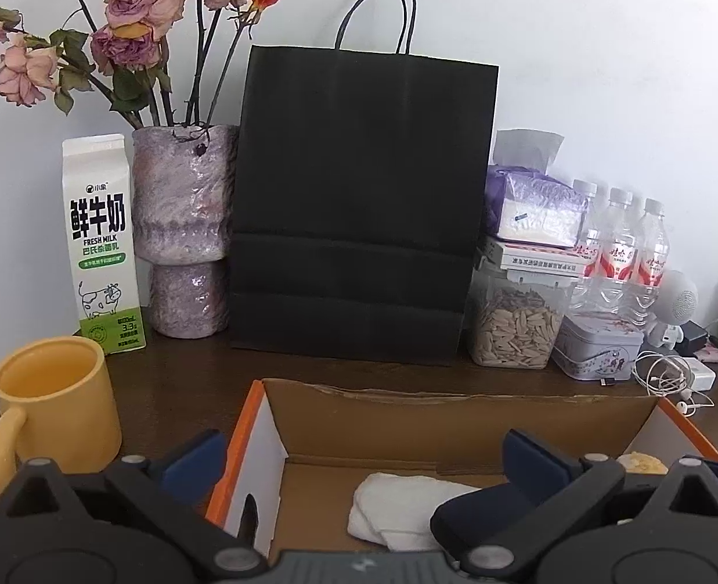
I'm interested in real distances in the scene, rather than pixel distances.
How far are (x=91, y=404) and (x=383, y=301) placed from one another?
0.982 ft

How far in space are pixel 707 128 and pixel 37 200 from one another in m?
1.034

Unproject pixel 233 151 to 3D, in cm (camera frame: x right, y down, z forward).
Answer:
(-13.3, -15.0, 43.1)

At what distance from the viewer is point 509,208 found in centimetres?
39.7

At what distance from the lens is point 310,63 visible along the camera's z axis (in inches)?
15.40

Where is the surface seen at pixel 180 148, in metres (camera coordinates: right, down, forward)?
(-0.177, -0.146, 0.391)

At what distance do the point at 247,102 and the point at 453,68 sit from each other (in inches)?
8.05

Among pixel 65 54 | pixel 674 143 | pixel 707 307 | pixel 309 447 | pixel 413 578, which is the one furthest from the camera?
pixel 707 307

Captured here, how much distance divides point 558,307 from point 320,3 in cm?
46.0

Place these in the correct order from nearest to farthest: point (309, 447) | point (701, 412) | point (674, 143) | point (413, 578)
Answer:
point (413, 578), point (309, 447), point (701, 412), point (674, 143)

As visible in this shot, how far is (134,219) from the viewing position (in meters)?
0.420

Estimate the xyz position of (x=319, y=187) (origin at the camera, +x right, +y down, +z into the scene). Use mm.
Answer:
(-39, -104, 423)

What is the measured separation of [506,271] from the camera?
42.2 centimetres

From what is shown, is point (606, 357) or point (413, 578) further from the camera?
point (606, 357)

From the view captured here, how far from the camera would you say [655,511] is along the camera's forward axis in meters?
0.060

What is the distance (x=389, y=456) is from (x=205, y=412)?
0.164 meters

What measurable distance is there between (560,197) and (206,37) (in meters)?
0.378

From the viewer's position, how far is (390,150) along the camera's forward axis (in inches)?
16.16

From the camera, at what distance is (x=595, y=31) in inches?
17.52

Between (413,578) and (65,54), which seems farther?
(65,54)

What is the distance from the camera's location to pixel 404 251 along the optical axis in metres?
0.437

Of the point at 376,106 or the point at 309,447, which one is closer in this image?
the point at 309,447

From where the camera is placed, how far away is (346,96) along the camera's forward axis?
400 millimetres
